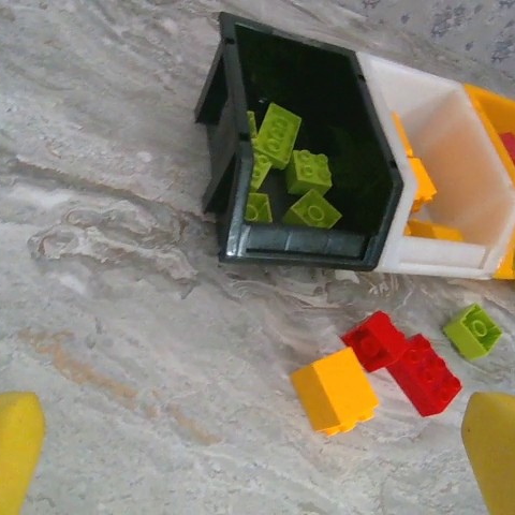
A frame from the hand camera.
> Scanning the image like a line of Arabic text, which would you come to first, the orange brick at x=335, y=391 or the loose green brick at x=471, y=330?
the loose green brick
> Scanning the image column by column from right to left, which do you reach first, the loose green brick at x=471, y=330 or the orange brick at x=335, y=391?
the loose green brick
